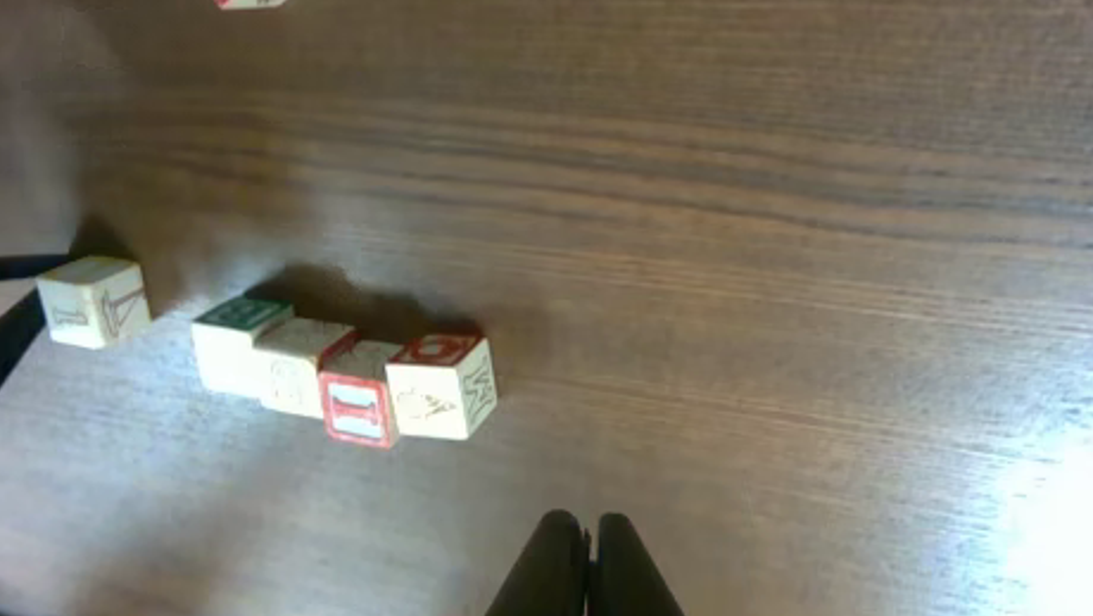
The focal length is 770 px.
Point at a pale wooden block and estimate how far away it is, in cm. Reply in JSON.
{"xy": [96, 305], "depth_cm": 33.2}
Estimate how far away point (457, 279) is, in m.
0.300
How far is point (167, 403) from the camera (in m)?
0.378
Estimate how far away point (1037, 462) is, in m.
0.254
